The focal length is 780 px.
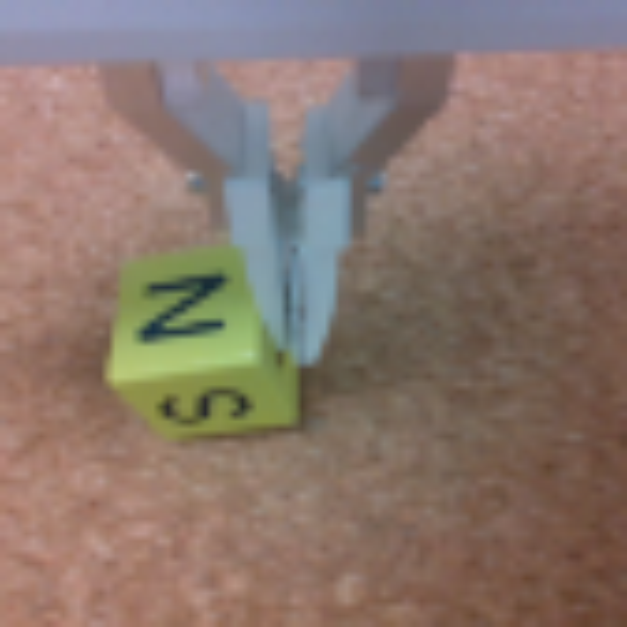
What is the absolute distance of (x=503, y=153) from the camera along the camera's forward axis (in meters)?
0.241

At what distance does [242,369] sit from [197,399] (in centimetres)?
1.9

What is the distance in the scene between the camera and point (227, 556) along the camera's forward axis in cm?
18.2

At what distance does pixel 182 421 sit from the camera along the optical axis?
0.185 metres

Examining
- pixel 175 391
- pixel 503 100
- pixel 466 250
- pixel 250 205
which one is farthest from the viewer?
pixel 503 100

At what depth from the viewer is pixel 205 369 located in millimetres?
165

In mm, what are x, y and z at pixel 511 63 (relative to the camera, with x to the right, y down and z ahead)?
(63, -84, 262)

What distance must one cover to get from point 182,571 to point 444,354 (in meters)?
0.084

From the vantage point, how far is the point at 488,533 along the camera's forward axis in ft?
0.590

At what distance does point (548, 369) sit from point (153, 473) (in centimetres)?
10.3

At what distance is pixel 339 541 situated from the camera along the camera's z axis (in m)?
0.182

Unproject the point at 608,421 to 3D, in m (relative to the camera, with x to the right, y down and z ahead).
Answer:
(0.070, 0.026, 0.192)

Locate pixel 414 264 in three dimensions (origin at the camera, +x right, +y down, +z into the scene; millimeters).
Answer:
(26, -14, 222)

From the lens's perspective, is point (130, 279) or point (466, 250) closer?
point (130, 279)

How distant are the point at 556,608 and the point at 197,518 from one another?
8.3cm

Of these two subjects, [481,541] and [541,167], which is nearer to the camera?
[481,541]

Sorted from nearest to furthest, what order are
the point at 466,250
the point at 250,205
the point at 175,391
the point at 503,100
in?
the point at 175,391 < the point at 250,205 < the point at 466,250 < the point at 503,100

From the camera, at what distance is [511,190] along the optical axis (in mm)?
233

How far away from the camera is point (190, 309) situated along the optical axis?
172 millimetres

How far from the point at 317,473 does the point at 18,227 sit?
124mm

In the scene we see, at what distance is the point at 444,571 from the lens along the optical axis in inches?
6.94
